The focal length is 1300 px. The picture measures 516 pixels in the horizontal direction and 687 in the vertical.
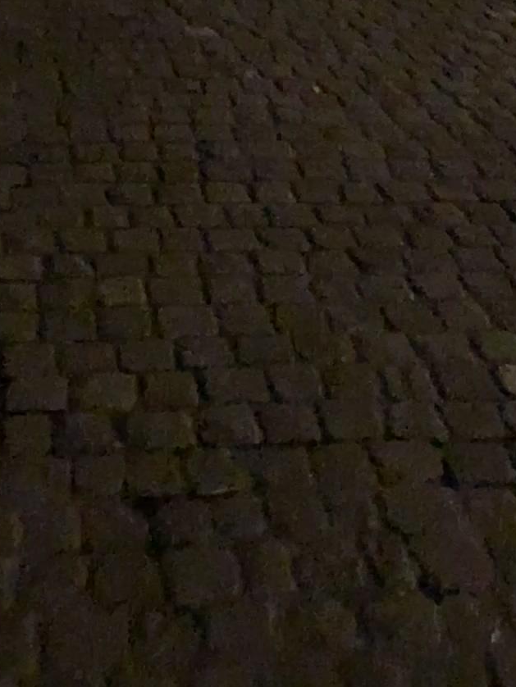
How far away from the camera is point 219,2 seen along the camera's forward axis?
3.94 m

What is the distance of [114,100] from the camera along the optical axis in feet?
10.5

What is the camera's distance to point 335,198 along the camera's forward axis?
2.81 metres

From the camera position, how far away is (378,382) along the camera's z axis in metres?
2.23

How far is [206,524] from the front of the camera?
74.8 inches

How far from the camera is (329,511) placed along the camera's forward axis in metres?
1.94

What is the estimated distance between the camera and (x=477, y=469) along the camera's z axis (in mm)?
2051

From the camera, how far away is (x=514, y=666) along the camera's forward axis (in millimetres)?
1718

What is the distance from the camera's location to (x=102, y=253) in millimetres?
2540
